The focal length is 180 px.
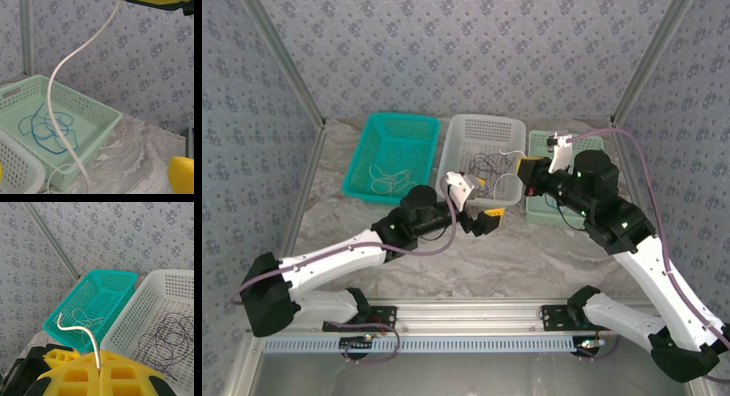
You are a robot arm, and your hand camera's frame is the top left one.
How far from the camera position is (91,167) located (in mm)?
425

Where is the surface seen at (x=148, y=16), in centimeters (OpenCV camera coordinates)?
(15.7, -24.7, 55.6)

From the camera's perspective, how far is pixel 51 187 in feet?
1.193

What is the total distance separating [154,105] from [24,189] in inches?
20.35

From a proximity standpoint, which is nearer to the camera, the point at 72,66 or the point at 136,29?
the point at 136,29

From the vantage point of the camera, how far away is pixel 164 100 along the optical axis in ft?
2.120

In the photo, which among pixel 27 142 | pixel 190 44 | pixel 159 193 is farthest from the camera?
pixel 190 44

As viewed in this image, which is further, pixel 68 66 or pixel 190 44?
pixel 68 66

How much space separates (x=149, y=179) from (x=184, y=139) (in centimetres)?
22.8

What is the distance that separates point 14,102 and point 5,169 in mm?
259

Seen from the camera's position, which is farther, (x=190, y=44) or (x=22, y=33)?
(x=22, y=33)

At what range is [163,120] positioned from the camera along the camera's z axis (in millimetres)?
678

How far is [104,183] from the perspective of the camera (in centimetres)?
39.7

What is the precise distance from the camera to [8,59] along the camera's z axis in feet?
2.354

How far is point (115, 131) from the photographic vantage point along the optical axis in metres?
0.558

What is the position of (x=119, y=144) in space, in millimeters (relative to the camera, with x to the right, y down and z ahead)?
(64, 138, 511)

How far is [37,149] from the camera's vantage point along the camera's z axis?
17.24 inches

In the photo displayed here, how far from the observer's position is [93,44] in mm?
663

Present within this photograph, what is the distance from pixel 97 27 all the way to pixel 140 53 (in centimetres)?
17.9

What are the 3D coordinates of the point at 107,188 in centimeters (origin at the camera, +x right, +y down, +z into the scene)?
(2.4, 20.3, 38.9)

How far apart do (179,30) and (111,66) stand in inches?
9.60

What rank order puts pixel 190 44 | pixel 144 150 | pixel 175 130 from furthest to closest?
pixel 175 130 > pixel 190 44 > pixel 144 150

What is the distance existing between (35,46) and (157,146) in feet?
2.096
